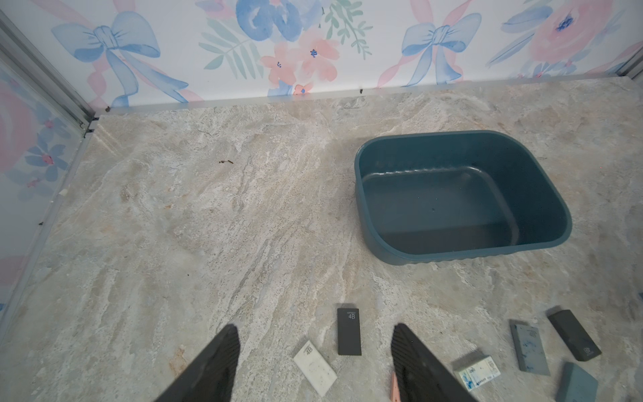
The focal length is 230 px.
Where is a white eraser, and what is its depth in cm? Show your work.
Pixel: (315, 365)
Opposite edges: (305, 376), (325, 361)
Span in the image = √((325 − 305)² + (376 − 361)²) = 25 px
Real span ≈ 2.5 cm
Distance = focal length × real span ÷ span in the image = 230 × 2.5 ÷ 25 = 23.0 cm
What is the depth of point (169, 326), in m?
0.26
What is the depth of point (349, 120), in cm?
41.6
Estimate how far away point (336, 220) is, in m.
0.32
